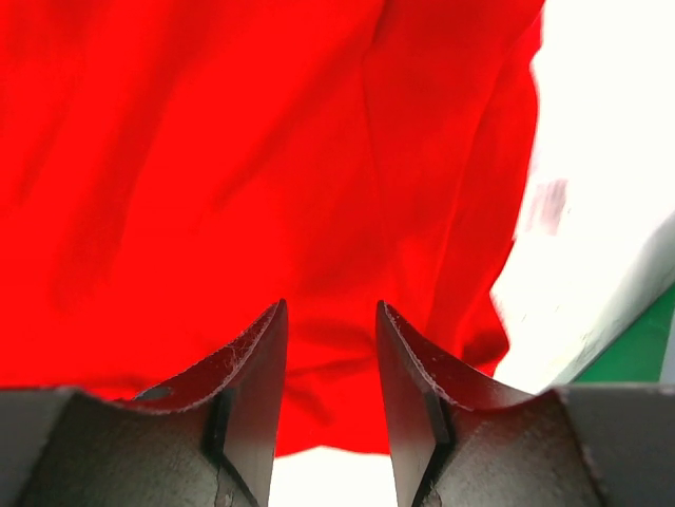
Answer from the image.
How much left-right adjustment before the fingers are lined up with the red cloth near (214, 158)? In cm, please. left 3.8
distance camera the red cloth near (214, 158)
In cm, please. 13.8
